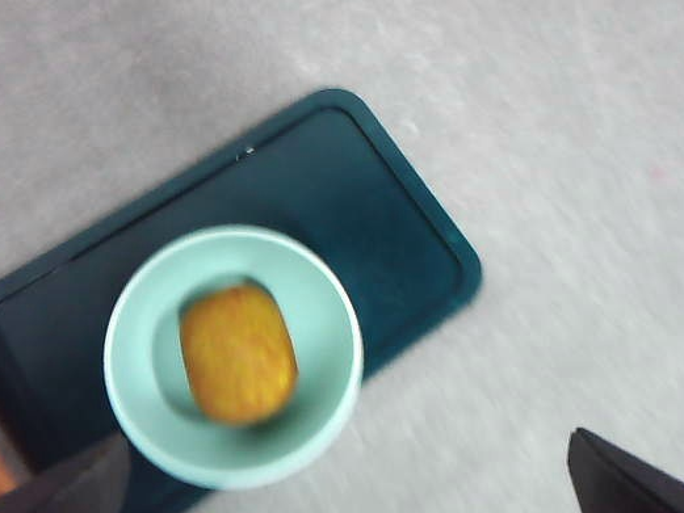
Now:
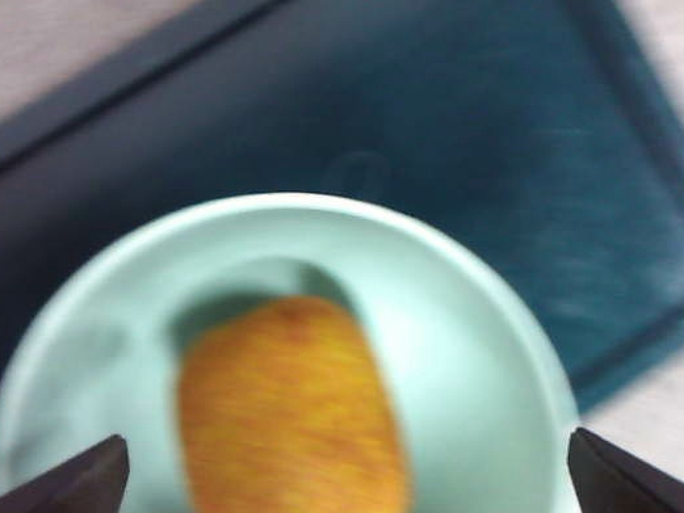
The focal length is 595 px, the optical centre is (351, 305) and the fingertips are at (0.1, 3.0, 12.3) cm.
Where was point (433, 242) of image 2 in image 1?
[301, 251]
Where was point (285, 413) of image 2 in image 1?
[232, 329]
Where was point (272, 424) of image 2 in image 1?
[225, 335]
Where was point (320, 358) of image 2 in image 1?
[249, 306]
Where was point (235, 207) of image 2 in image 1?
[209, 235]
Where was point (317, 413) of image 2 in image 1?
[247, 329]
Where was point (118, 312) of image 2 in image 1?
[154, 299]
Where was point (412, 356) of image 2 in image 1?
[298, 318]
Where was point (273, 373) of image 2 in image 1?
[226, 312]
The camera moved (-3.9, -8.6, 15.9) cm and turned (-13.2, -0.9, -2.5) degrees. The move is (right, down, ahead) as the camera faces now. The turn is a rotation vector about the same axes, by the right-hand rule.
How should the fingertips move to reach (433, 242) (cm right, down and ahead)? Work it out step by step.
Same point in image 1: (301, 251)
Lens distortion: small
Corrected for the turn = (301, 251) rotated by (13.2, 0.9, 2.5) degrees = (314, 105)
Disparity in y = 105 − 242 = -137 px
Pixels from centre = 105 − 305 = -200 px
Depth = (focal length × move down − pixels from centre × move ahead) / disparity = (595 × (-8.6) − (-200) × 15.9) / (-137) = (-5117 − (-3180)) / (-137) = -1937 / (-137) = 14.1 cm
Right of the camera = (x − centre x) × depth / focal length = (433 − 351) × 14.1 / 595 = 1.9 cm
Down from the camera = (y − centre y) × depth / focal length = (242 − 305) × 14.1 / 595 = -1.5 cm
From the fingertips = (right, down, depth) − fingertips = (1.9, -1.5, 14.1) − (0.1, 3.0, 12.3) = (1.8, -4.5, 1.8) cm
Between the fingers? no
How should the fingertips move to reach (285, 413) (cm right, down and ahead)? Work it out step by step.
Same point in image 1: (232, 329)
Lens distortion: small
Corrected for the turn = (232, 329) rotated by (13.2, 0.9, 2.5) degrees = (242, 186)
Disparity in y = 186 − 413 = -227 px
Pixels from centre = 186 − 305 = -119 px
Depth = (focal length × move down − pixels from centre × move ahead) / disparity = (595 × (-8.6) − (-119) × 15.9) / (-227) = (-5117 − (-1892.1)) / (-227) = -3224.9 / (-227) = 14.2 cm
Right of the camera = (x − centre x) × depth / focal length = (285 − 351) × 14.2 / 595 = -1.6 cm
Down from the camera = (y − centre y) × depth / focal length = (413 − 305) × 14.2 / 595 = 2.6 cm
From the fingertips = (right, down, depth) − fingertips = (-1.6, 2.6, 14.2) − (0.1, 3.0, 12.3) = (-1.7, -0.4, 1.9) cm
Between the fingers? no
